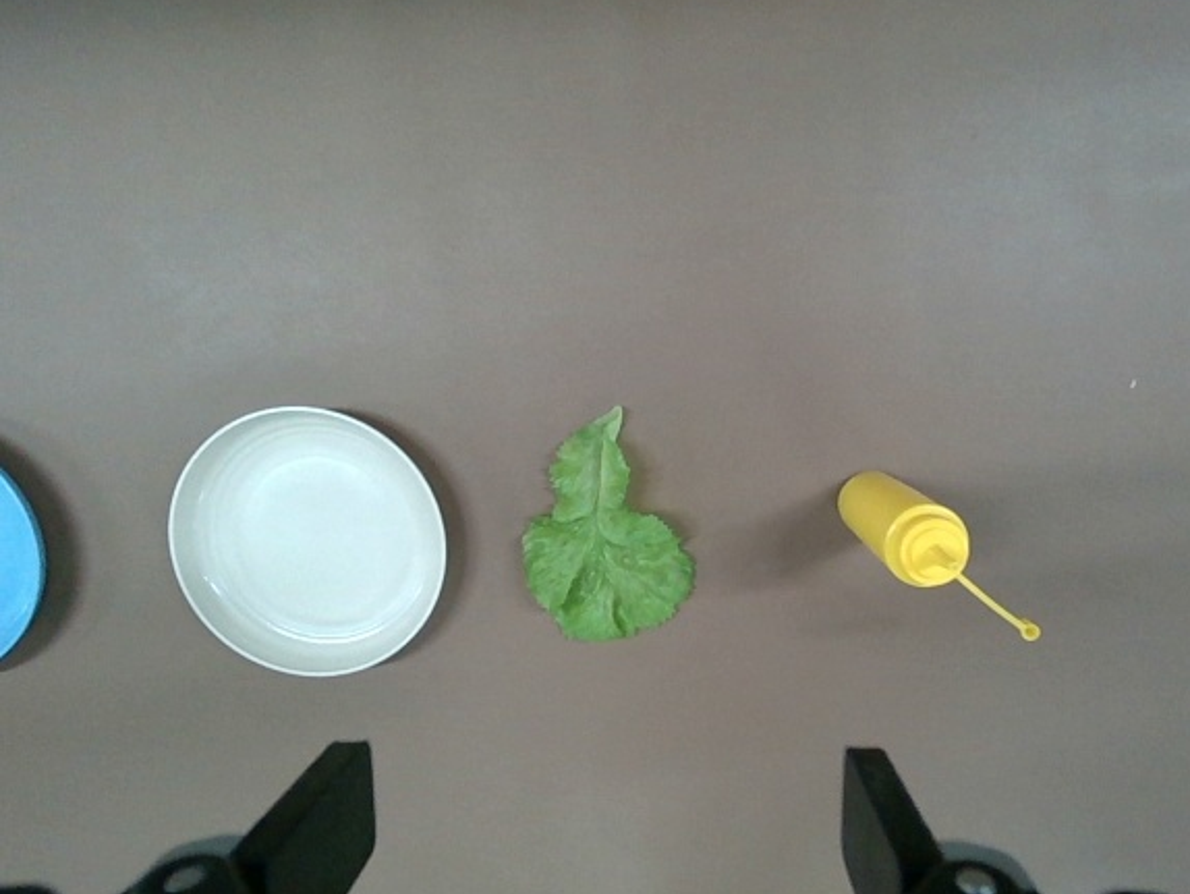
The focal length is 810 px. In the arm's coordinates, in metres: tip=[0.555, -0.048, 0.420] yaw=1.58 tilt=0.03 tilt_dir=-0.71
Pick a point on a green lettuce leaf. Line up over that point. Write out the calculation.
Green lettuce leaf: at (610, 569)
Where the gripper would land: (659, 476)
Gap right in the image ≈ -0.036 m
Gap up in the image ≈ -0.066 m
Image right, in the arm's axes = (cos(yaw), sin(yaw)) = (cos(1.58), sin(1.58)) = (-0.009, 1.000)
Image up, in the arm's axes = (-sin(yaw), cos(yaw)) = (-1.000, -0.009)
Move = gap right × image right + gap up × image up = -0.036 × (-0.009, 1.000) + (-0.066) × (-1.000, -0.009) = (0.066, -0.035) m
New position = tip + move = (0.555, -0.048) + (0.066, -0.035) = (0.621, -0.083) m
Length of the move = √(0.066² + (-0.035)²) = 0.075 m
Lined up before the move (within 0.02 m)? 0.075 ≥ 0.02, so no
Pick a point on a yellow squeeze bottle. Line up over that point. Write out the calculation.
Yellow squeeze bottle: at (915, 534)
Where the gripper would land: (659, 476)
Gap right in the image ≈ 0.142 m
Gap up in the image ≈ -0.012 m
Image right, in the arm's axes = (cos(yaw), sin(yaw)) = (cos(1.58), sin(1.58)) = (-0.009, 1.000)
Image up, in the arm's axes = (-sin(yaw), cos(yaw)) = (-1.000, -0.009)
Move = gap right × image right + gap up × image up = 0.142 × (-0.009, 1.000) + (-0.012) × (-1.000, -0.009) = (0.011, 0.142) m
New position = tip + move = (0.555, -0.048) + (0.011, 0.142) = (0.566, 0.094) m
Length of the move = √(0.011² + 0.142²) = 0.142 m
Lined up before the move (within 0.02 m)? 0.142 ≥ 0.02, so no
